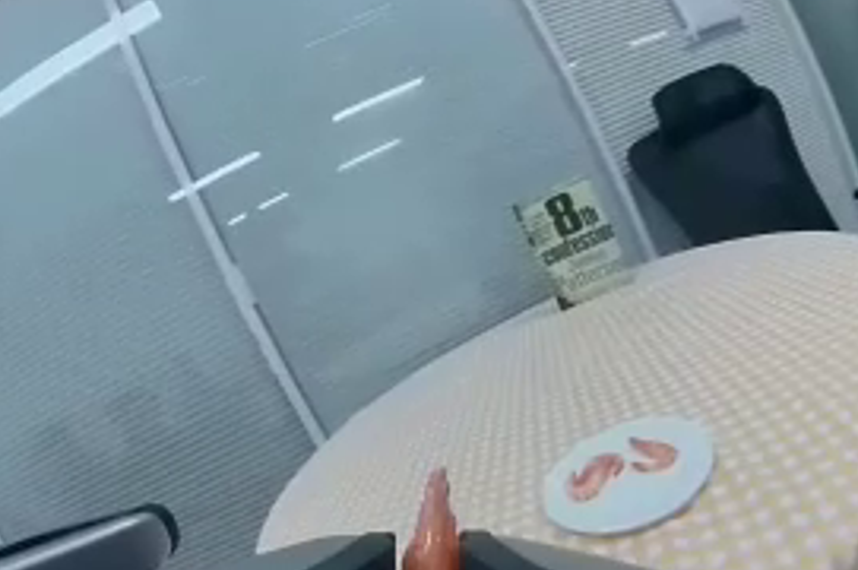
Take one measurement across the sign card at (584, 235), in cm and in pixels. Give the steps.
Real size ≈ 16.2 cm
Opposite edges: (539, 259), (609, 223)
Size in pixels = √((609 - 539)² + (259 - 223)²) = 79 px
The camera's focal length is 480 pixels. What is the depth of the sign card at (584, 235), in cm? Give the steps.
Distance from the camera = focal length · real size / size in pixels = 480 · 16.2 / 79 = 98.4 cm
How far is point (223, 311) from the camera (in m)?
1.171
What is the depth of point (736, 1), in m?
1.346
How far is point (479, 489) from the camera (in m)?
0.488
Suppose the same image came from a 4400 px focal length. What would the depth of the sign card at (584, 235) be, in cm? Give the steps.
Distance from the camera = focal length · real size / size in pixels = 4400 · 16.2 / 79 = 902.3 cm
